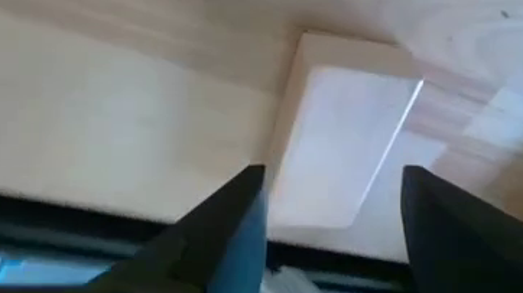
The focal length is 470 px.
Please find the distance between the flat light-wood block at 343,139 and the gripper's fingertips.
The fingertips are 2.2 centimeters from the flat light-wood block at 343,139.
